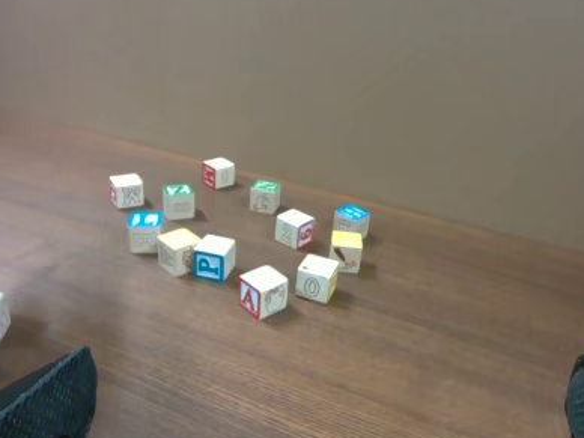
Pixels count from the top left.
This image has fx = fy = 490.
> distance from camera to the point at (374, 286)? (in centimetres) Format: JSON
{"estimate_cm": 46.3}
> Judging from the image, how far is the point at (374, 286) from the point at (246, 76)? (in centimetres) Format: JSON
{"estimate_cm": 34.9}
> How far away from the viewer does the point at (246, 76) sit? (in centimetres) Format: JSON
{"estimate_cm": 65.4}
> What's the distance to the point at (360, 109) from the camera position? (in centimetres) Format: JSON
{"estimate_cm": 60.8}
